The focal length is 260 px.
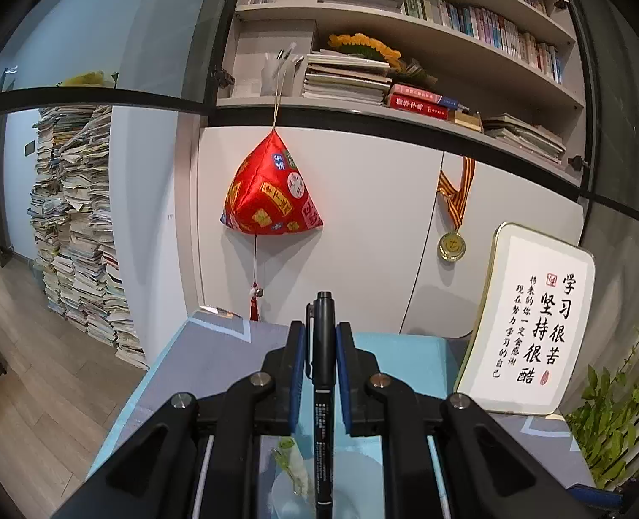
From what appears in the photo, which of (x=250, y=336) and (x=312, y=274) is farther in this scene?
(x=312, y=274)

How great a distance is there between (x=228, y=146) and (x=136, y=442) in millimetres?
546

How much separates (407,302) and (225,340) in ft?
1.404

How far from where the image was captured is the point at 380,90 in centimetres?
47.3

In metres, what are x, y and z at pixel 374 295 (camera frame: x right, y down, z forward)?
(0.127, 0.085, 0.591)

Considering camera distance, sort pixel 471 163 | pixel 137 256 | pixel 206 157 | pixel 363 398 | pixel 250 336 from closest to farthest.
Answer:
pixel 363 398 < pixel 250 336 < pixel 471 163 < pixel 206 157 < pixel 137 256

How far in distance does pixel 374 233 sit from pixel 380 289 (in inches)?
5.35

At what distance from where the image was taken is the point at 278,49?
0.469m

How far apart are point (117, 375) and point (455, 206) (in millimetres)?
1244

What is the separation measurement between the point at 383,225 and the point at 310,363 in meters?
0.452

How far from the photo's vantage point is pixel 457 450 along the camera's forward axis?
1.85 inches

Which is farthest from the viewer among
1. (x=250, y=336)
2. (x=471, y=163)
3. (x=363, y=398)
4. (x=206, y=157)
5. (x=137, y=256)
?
(x=137, y=256)

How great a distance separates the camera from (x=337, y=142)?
0.472m

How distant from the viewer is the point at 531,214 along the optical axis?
476 mm

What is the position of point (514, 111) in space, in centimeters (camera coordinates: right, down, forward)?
(64.0, -49.5, 56.7)

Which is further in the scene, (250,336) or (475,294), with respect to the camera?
(475,294)

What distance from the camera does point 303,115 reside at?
475mm

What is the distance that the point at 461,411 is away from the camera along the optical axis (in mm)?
59

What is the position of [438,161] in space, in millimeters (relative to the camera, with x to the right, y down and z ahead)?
(243, -203, 465)

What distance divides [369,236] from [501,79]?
26.05 inches

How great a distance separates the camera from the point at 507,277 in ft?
0.834

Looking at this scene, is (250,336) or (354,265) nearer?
(250,336)

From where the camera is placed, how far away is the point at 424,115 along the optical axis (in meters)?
0.449
